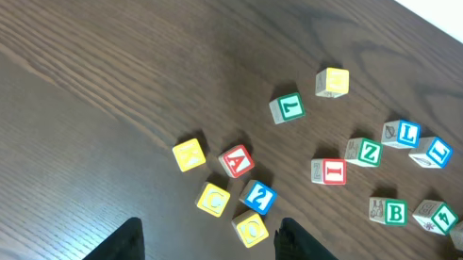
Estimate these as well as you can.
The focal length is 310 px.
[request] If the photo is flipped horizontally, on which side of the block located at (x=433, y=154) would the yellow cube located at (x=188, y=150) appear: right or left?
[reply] right
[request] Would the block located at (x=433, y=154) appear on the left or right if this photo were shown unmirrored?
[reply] right
